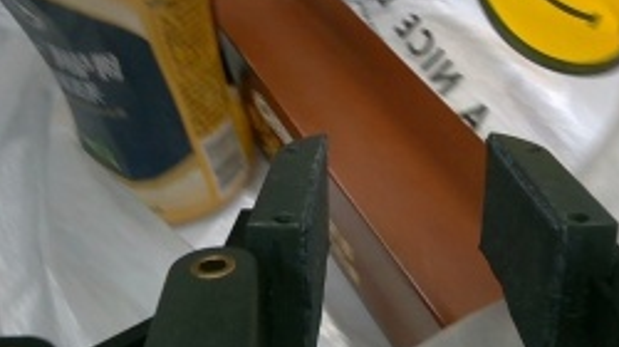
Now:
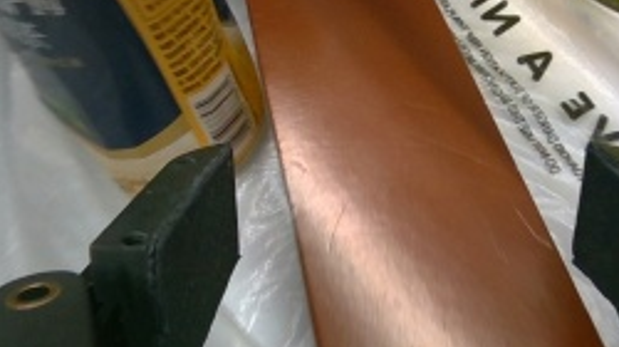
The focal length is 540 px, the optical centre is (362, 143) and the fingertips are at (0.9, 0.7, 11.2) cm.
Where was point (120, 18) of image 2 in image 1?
[160, 82]
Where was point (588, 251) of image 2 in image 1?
[488, 238]
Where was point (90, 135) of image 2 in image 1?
[119, 169]
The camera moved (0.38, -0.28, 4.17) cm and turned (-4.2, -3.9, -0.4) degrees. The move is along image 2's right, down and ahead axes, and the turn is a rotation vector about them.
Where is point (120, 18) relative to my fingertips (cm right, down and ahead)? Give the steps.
Match in image 1: (160, 82)
Lens distortion: small
Without the rotation = (160, 82) rotated by (4.2, 3.9, 0.4) degrees = (200, 42)
Parallax in x = 200 - 120 = 80 px
Pixels from centre = 200 - 362 = -162 px
Depth = (focal length * move right - pixels from centre * move ahead) / parallax = (540 * 0.38 - (-162) * 4.17) / 80 = (205.2 - (-675.54)) / 80 = 880.74 / 80 = 11.0 cm
Right of the camera = (x - centre x) * depth / focal length = (120 - 362) * 11.0 / 540 = -4.9 cm
Down from the camera = (y - centre y) * depth / focal length = (18 - 143) * 11.0 / 540 = -2.5 cm
Offset = (right, down, depth) - fingertips = (-4.9, -2.5, 11.0) - (0.9, 0.7, 11.2) = (-5.8, -3.2, -0.2) cm
Is that point where the fingertips would close? no
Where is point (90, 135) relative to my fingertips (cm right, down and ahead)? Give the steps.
Match in image 1: (119, 169)
Lens distortion: small
Without the rotation = (119, 169) rotated by (4.2, 3.9, 0.4) degrees = (162, 128)
Parallax in x = 162 - 90 = 72 px
Pixels from centre = 162 - 362 = -200 px
Depth = (focal length * move right - pixels from centre * move ahead) / parallax = (540 * 0.38 - (-200) * 4.17) / 72 = (205.2 - (-834)) / 72 = 1039.2 / 72 = 14.4 cm
Right of the camera = (x - centre x) * depth / focal length = (90 - 362) * 14.4 / 540 = -7.3 cm
Down from the camera = (y - centre y) * depth / focal length = (135 - 143) * 14.4 / 540 = -0.2 cm
Offset = (right, down, depth) - fingertips = (-7.3, -0.2, 14.4) - (0.9, 0.7, 11.2) = (-8.2, -0.9, 3.2) cm
Is that point where the fingertips would close? no
